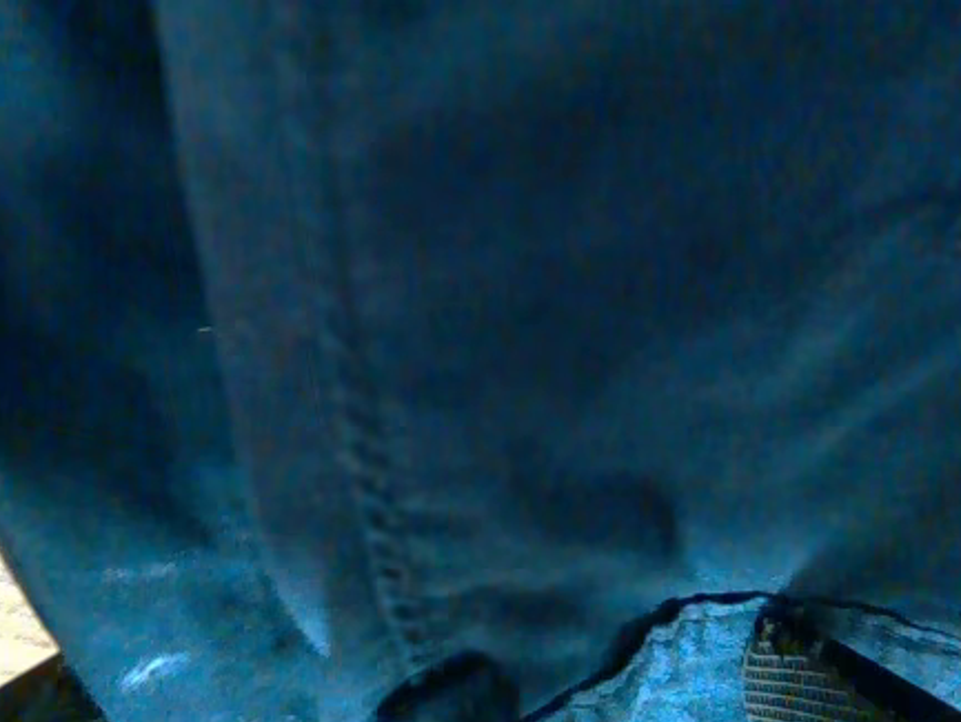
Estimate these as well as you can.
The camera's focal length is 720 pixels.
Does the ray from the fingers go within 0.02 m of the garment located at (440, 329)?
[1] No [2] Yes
1
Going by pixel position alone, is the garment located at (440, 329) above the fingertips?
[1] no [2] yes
2
